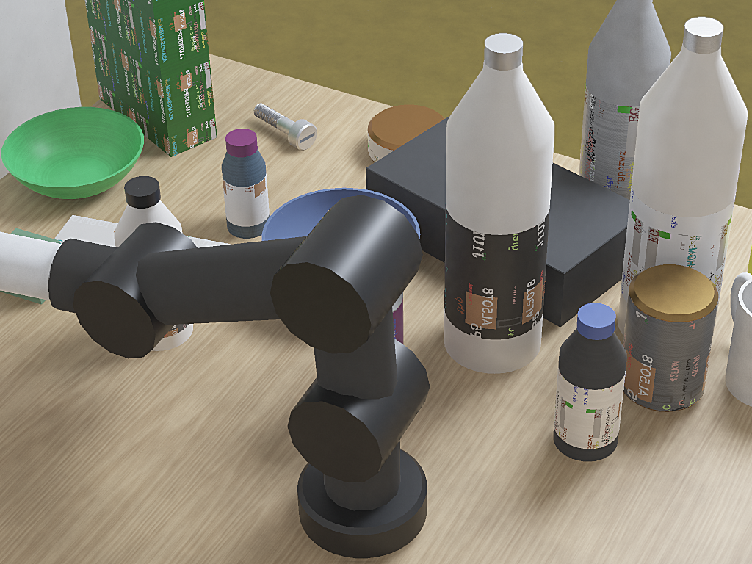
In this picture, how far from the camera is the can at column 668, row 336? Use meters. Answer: Approximately 1.32 m.
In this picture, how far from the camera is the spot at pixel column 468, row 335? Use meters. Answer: Approximately 1.40 m.
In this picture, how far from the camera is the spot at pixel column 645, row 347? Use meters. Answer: Approximately 1.34 m.
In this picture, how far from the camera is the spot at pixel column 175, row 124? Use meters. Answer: Approximately 1.67 m.
